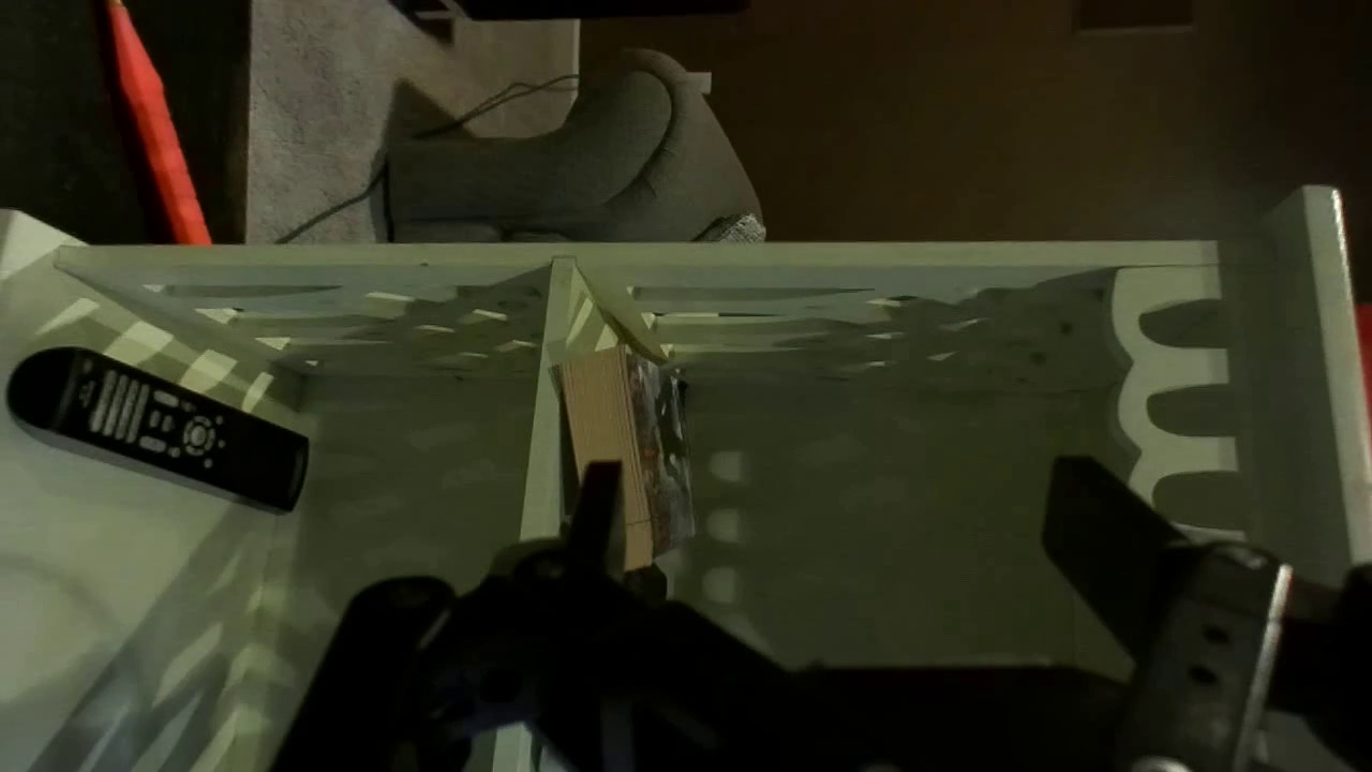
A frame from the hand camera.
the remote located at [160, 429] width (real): 2.1 in
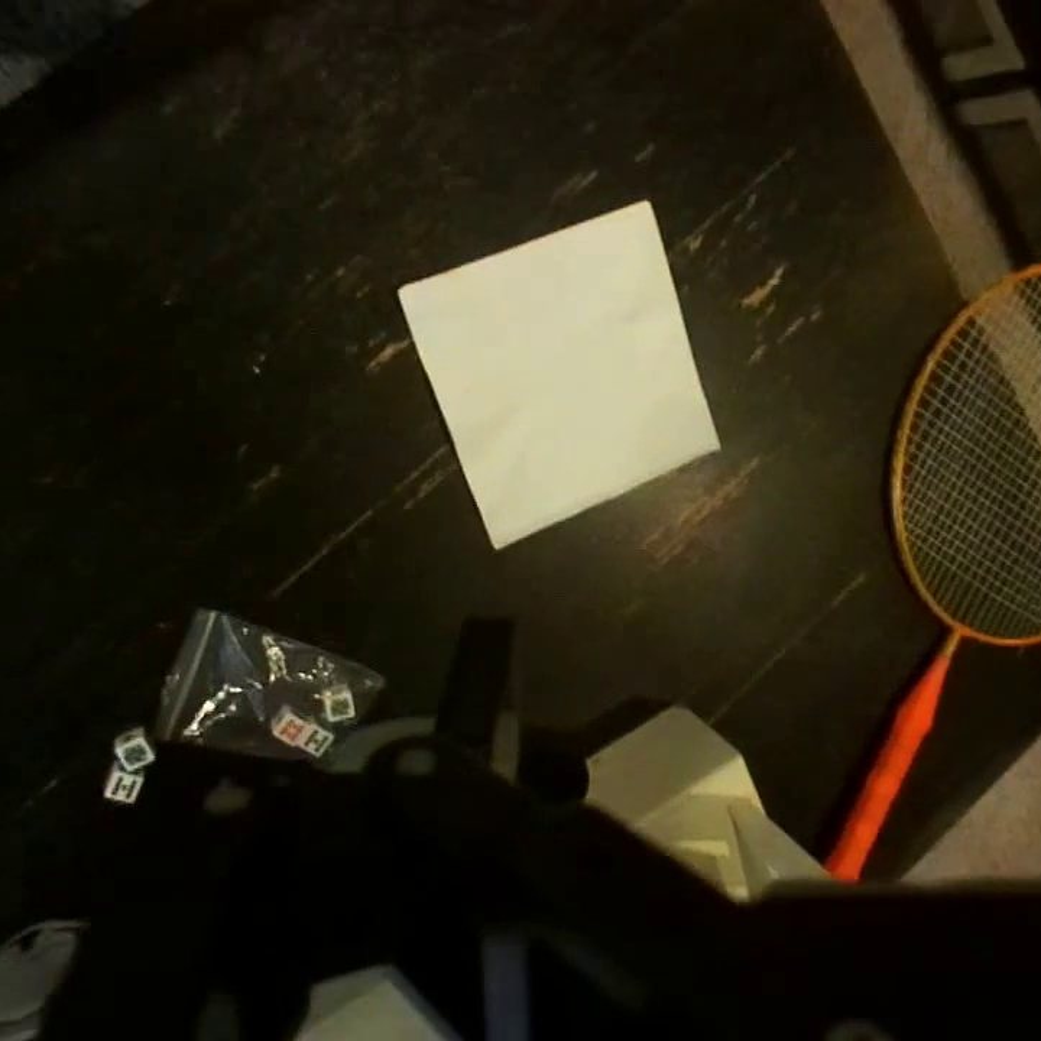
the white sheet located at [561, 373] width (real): 6.6 in
